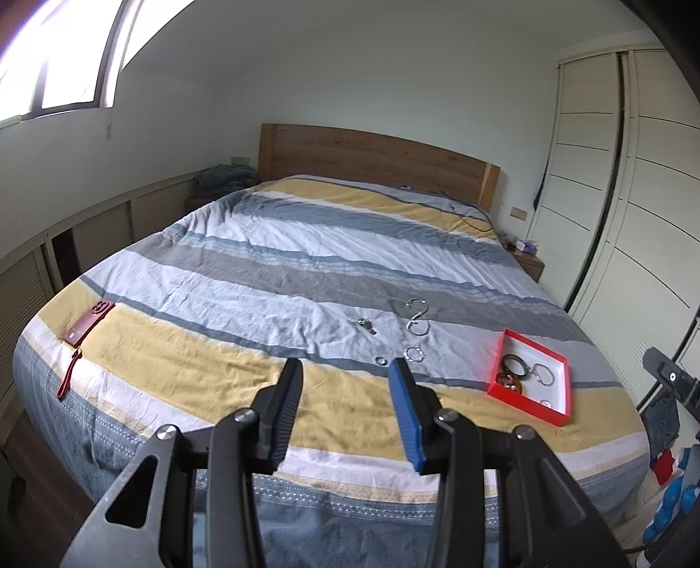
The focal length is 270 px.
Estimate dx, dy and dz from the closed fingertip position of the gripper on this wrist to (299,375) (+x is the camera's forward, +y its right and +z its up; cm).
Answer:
(-1.9, -2.0, 0.0)

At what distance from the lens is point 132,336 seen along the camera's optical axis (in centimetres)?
40.8

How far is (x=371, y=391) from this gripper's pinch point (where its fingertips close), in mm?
326

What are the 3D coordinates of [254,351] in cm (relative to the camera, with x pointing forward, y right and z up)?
(46.5, -16.7, -10.5)

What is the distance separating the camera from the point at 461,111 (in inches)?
61.36

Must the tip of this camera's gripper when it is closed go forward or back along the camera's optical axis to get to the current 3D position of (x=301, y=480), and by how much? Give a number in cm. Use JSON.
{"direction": "forward", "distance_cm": 14.8}

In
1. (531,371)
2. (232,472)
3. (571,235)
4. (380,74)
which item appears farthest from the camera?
(380,74)

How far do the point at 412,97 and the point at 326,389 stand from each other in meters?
2.05

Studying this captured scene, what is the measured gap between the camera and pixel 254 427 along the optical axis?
7.3cm

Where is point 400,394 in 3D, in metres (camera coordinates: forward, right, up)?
(0.096, 0.021, -0.038)

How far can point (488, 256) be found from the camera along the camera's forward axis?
123.1 cm

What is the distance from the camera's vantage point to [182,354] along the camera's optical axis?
414 millimetres

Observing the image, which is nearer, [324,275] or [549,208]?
[324,275]

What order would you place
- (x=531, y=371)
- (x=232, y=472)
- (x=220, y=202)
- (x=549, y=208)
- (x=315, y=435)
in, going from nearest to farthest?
(x=232, y=472)
(x=315, y=435)
(x=531, y=371)
(x=220, y=202)
(x=549, y=208)

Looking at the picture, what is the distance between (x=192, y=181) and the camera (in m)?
1.68

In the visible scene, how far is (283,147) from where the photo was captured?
178.7 cm

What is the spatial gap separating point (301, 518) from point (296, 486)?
4.5 cm

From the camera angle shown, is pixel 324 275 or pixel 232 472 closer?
pixel 232 472

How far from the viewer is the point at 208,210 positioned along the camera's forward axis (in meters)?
1.05

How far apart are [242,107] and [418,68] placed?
1406 mm

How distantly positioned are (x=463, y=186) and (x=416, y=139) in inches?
19.85

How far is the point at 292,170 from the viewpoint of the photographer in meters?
1.87

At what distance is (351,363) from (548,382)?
0.48 m

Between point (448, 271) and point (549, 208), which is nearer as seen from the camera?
point (448, 271)

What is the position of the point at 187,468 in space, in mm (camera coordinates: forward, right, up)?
(60, -50, -55)

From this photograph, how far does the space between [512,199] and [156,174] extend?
268.4cm

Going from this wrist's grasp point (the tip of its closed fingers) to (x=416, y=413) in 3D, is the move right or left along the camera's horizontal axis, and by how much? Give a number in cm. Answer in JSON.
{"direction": "right", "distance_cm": 2.3}
